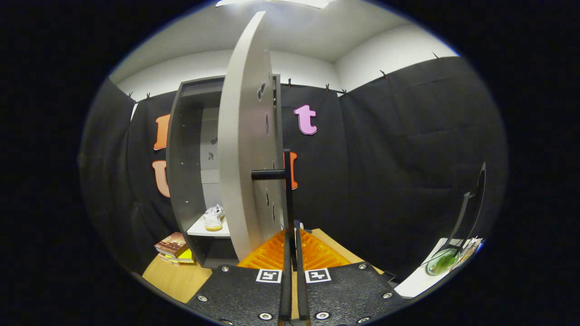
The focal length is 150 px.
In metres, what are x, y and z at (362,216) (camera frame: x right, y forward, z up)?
(0.541, 1.036, -0.430)

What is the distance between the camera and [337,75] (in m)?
1.578

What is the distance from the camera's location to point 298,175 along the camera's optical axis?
102.0cm

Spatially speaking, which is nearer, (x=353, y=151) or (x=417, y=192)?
(x=417, y=192)

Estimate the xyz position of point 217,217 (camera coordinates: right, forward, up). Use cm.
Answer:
(-26.6, 44.3, -19.2)

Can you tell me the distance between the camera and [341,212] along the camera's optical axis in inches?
44.04

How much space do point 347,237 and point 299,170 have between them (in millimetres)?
841

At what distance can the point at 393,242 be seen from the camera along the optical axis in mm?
744

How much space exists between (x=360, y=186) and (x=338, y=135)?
0.488 m

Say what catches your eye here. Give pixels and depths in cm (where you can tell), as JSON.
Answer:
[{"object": "half-open cabinet door", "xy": [245, 149]}, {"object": "shoe", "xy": [212, 218], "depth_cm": 42.4}]

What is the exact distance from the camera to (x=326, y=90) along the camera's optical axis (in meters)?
1.102

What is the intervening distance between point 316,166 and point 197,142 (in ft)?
2.569

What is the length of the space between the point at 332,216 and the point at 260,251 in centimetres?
111.7

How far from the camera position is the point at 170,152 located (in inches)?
13.85

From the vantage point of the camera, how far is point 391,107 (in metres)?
0.739

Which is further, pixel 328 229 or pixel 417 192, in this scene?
pixel 328 229

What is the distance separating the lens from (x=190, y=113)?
484mm

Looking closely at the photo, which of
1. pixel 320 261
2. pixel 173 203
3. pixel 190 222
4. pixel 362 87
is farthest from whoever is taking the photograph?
pixel 362 87
